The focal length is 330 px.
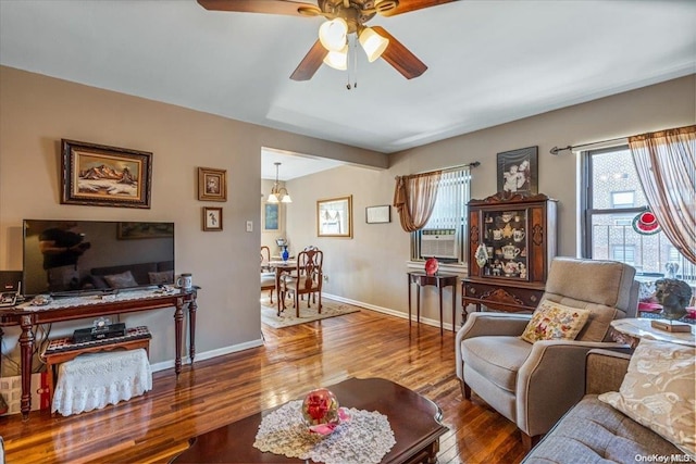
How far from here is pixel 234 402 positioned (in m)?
2.38

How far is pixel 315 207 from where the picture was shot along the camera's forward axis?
649 centimetres

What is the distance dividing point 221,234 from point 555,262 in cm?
305

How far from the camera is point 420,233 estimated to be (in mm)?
4578

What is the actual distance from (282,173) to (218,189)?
3.39 meters

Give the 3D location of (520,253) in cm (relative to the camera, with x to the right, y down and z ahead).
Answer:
(173, 22, 327)

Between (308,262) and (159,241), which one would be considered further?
(308,262)

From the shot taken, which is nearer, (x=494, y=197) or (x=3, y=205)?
(x=3, y=205)

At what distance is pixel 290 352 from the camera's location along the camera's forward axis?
3.38 metres

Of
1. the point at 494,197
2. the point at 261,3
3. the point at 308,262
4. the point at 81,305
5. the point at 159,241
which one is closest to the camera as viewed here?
the point at 261,3

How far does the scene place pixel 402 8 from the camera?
5.01 feet

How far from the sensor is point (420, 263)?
454 centimetres

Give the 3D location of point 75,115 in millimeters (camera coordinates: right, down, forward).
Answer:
(-2192, -936, 2619)

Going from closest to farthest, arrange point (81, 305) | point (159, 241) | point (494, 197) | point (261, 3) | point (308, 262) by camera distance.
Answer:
1. point (261, 3)
2. point (81, 305)
3. point (159, 241)
4. point (494, 197)
5. point (308, 262)

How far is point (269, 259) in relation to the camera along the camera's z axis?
7000 mm

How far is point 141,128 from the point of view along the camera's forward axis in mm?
2908

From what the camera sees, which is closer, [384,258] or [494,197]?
[494,197]

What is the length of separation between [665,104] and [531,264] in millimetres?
1640

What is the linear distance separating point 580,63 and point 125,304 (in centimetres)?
385

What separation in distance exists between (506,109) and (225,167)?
9.57ft

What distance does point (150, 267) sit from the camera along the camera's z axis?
9.25 ft

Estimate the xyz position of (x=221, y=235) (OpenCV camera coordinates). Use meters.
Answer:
(-1.31, 0.03, 3.37)

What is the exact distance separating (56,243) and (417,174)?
12.7 ft
